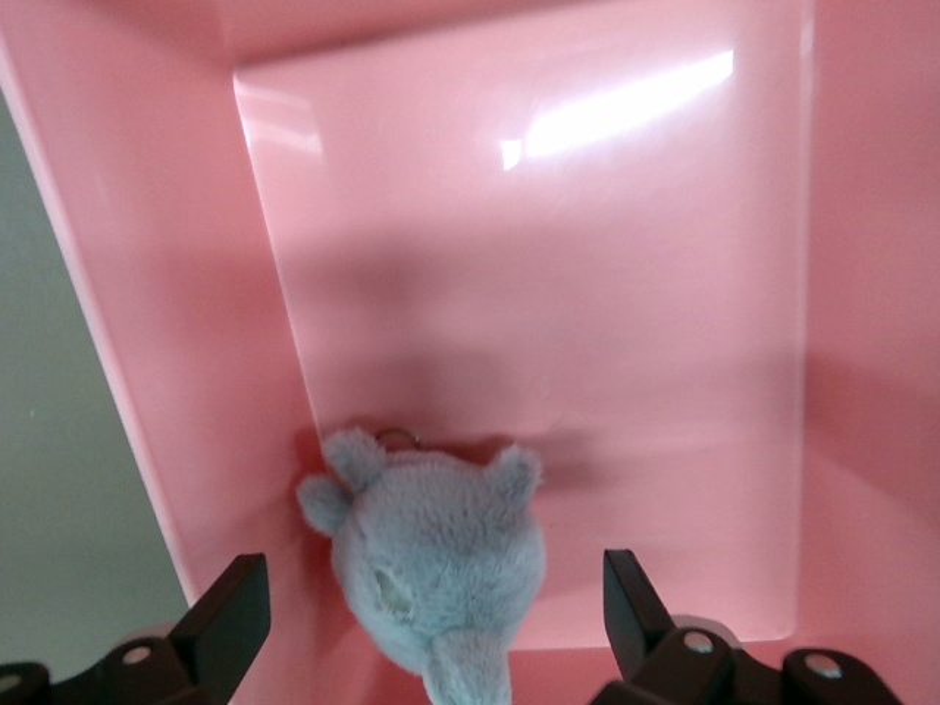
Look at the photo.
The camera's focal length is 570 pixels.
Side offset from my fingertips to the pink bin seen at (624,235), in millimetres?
Should be 72 mm to the right.

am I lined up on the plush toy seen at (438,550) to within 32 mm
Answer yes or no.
Yes.

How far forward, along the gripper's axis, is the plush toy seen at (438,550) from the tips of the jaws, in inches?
It's 1.8 in.

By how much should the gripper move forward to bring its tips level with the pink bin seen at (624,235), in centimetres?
About 7.5 cm.

